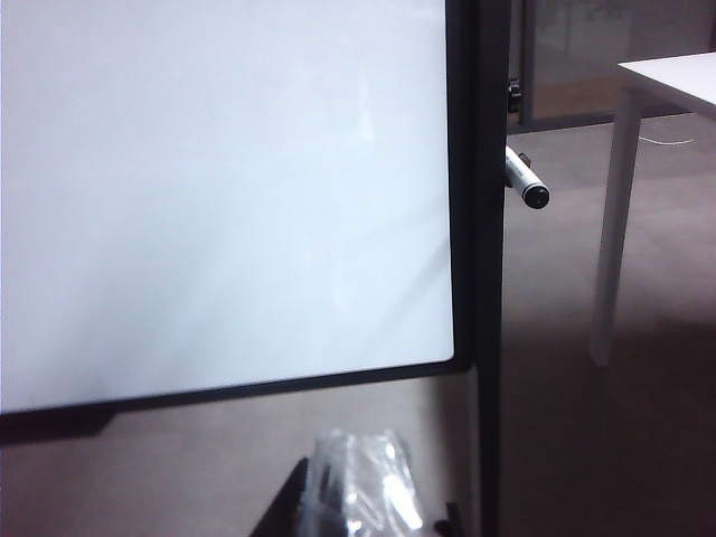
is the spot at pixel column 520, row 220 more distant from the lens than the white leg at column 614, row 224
yes
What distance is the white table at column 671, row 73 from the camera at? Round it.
~97 cm
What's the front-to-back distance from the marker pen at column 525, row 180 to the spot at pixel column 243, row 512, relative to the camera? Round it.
~77 cm
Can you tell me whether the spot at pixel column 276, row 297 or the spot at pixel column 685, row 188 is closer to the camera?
the spot at pixel column 276, row 297
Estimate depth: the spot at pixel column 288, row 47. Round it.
~33 cm
